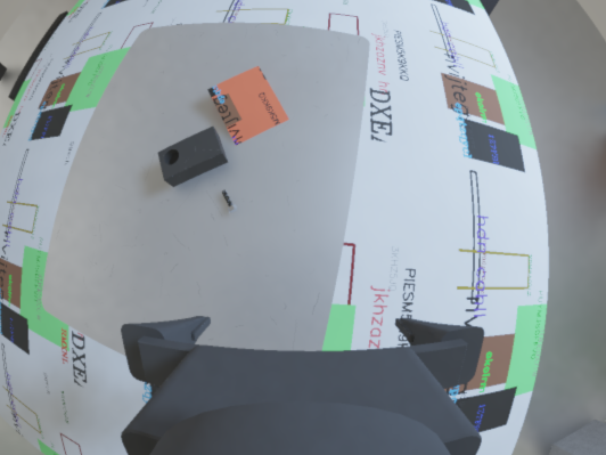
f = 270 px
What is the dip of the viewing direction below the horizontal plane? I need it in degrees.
80

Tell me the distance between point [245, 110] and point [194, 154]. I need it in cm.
7.9

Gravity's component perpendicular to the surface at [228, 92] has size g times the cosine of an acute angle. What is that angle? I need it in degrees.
14

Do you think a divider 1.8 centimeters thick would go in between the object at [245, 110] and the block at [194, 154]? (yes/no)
No

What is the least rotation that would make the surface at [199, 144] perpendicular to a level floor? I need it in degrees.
90

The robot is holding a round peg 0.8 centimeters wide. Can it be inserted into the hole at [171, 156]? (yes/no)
Yes

